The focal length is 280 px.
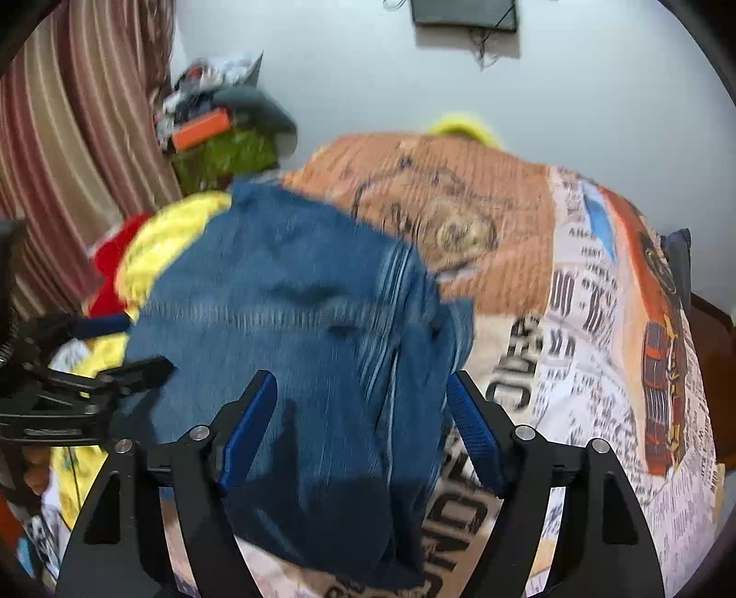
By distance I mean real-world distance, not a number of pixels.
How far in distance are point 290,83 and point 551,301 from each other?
1.48 meters

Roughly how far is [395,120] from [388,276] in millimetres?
1206

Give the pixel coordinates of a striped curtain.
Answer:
(69, 138)

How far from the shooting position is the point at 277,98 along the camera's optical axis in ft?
3.79

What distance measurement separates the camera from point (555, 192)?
14.48 inches

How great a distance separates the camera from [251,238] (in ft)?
0.65

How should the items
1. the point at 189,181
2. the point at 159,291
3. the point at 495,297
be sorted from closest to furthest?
the point at 159,291 < the point at 495,297 < the point at 189,181

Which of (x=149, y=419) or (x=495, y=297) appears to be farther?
(x=495, y=297)

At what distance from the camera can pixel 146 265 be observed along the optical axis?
0.34 meters

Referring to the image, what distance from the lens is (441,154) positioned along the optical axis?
433 millimetres

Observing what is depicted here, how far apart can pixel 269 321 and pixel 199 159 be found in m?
1.35

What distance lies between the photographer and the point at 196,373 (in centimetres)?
14.1

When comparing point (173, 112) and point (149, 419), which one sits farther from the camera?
point (173, 112)

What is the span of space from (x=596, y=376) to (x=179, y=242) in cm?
53.0

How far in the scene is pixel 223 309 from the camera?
16.4cm

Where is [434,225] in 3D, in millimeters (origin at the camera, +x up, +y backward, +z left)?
(112, -383, -105)

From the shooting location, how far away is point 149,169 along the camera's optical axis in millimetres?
1089

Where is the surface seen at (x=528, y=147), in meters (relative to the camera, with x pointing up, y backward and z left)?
(0.638, -0.875, -0.686)
